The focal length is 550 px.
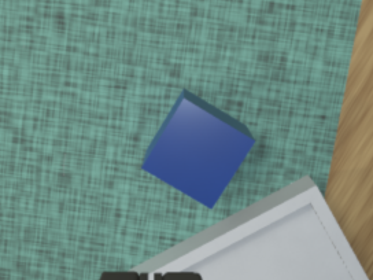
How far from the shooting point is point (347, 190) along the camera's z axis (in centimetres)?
28.3

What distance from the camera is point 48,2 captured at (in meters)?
0.261

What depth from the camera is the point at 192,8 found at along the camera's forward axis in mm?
262

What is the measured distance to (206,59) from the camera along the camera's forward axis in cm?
26.8

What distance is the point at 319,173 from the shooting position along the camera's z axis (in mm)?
280
